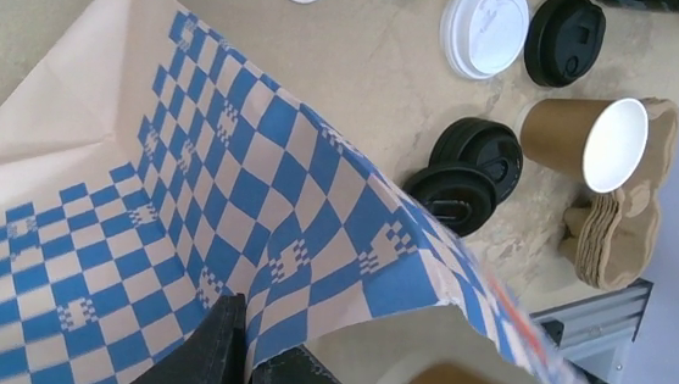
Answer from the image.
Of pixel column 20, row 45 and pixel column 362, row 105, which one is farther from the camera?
Probably pixel column 362, row 105.
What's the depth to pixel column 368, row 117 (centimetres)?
The depth is 46.6cm.
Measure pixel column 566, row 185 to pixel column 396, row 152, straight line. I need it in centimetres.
Just about 26.4cm.
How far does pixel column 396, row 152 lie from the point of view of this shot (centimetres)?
It's 49.6cm away.
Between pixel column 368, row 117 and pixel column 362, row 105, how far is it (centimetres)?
The distance is about 1.3cm.
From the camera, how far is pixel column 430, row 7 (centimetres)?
Roughly 46.8cm from the viewpoint.
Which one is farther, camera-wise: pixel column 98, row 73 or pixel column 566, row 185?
Pixel column 566, row 185 is the farther one.
